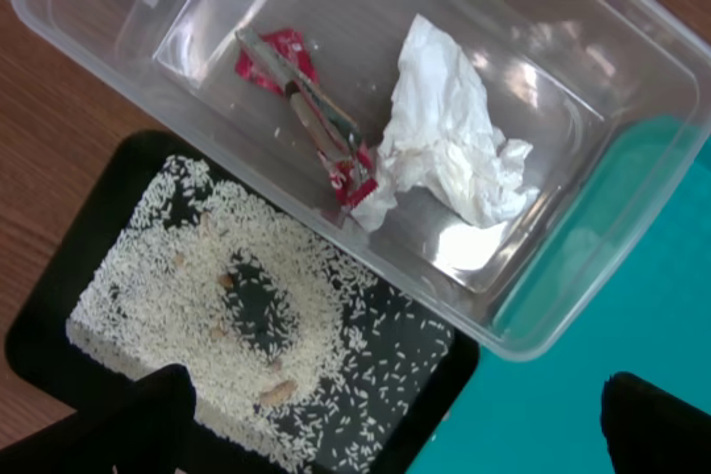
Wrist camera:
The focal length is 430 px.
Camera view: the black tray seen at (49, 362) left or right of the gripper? My answer: left.
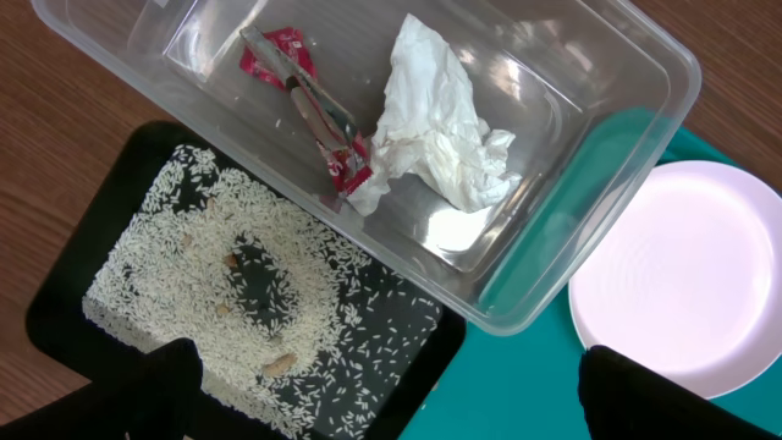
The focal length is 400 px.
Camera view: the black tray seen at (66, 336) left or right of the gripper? My answer: left.
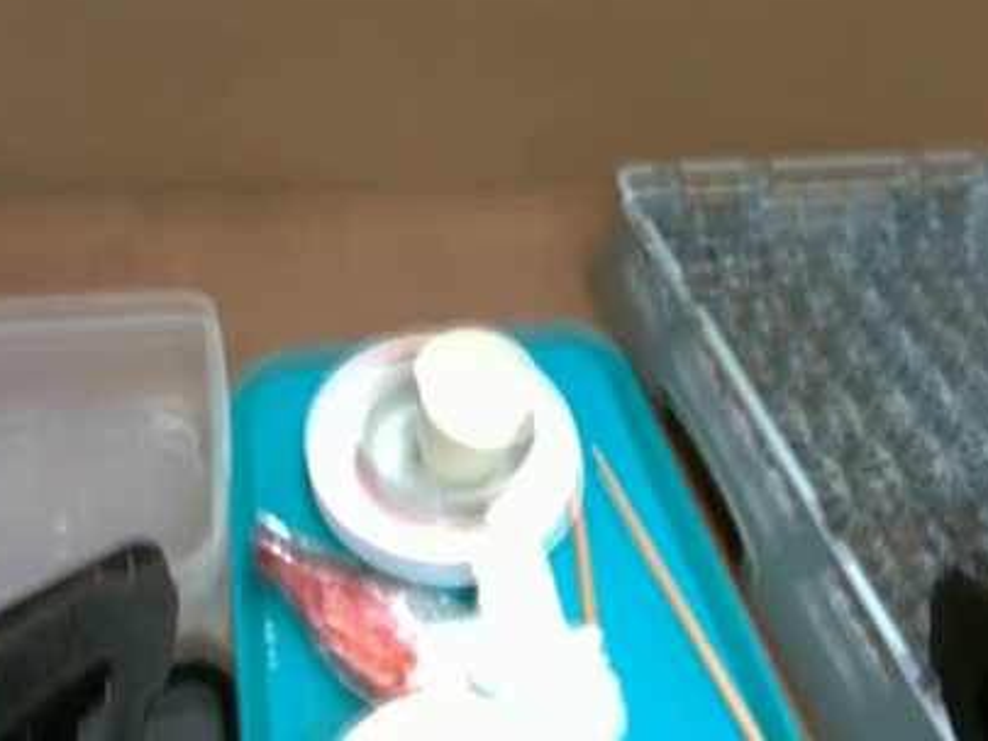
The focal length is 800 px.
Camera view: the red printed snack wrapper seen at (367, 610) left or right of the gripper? My answer: left.
